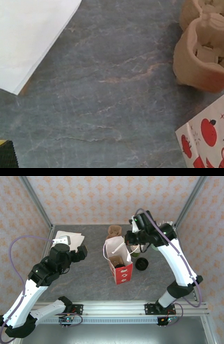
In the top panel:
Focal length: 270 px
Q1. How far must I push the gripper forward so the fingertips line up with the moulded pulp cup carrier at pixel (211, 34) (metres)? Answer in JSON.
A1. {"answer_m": 0.383}

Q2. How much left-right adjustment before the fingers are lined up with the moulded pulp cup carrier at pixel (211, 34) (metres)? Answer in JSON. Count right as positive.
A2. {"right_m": 0.109}

